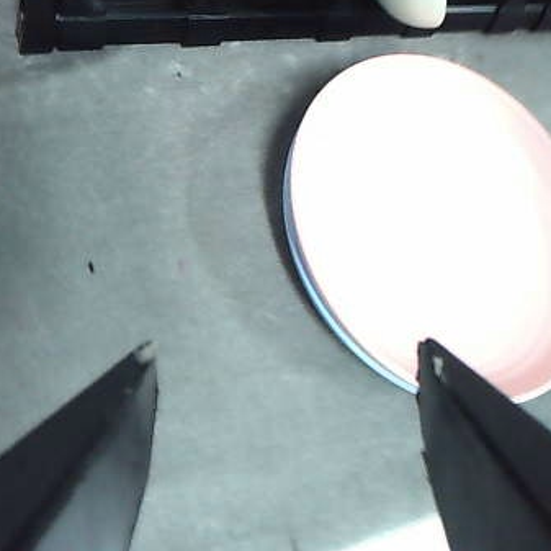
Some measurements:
[request] Left of the end effector or right of it, where's the pink plate seen at (x=447, y=219)?
[reply] To bring the tool in line with the pink plate seen at (x=447, y=219), nudge it right.
[request] What is the distance between the camera and the pink plate seen at (x=447, y=219), in millimeters? No need to be exact.
[reply] The z-distance from the camera to the pink plate seen at (x=447, y=219) is 440 mm.
